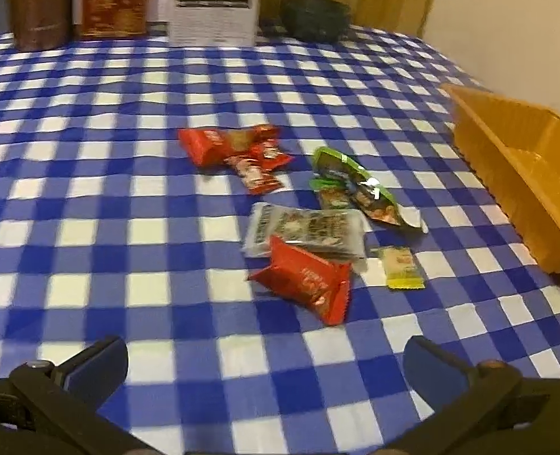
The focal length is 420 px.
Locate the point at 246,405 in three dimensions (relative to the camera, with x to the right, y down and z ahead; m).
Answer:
(-0.018, 0.097, 0.217)

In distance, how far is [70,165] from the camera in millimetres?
344

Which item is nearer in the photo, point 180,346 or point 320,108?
point 180,346

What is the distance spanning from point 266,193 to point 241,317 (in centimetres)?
13.0

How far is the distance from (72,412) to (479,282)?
316mm

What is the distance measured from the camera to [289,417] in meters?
0.215

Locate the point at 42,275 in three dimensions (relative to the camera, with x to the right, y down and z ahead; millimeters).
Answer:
(-160, 32, 254)

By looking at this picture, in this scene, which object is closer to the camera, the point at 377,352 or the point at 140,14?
the point at 377,352

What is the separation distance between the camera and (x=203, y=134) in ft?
1.188

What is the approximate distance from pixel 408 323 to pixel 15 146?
383mm

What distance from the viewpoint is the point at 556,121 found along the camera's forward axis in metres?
0.481

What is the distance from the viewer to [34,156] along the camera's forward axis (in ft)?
1.131

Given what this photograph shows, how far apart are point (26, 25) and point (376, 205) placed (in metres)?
0.558

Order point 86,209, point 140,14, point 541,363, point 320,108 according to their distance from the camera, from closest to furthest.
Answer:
point 541,363 → point 86,209 → point 320,108 → point 140,14

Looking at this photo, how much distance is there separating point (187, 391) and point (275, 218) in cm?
14.2

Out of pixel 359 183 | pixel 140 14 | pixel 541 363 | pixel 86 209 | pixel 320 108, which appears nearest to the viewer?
pixel 541 363

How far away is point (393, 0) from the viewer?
29.59 inches

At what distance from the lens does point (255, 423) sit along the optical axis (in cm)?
21.0

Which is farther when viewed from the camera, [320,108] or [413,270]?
[320,108]

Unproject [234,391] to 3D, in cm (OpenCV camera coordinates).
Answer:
(-2.5, 9.1, 22.3)

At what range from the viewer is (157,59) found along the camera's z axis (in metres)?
0.540

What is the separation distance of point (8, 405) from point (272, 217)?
24.7 cm

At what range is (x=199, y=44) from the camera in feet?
1.939
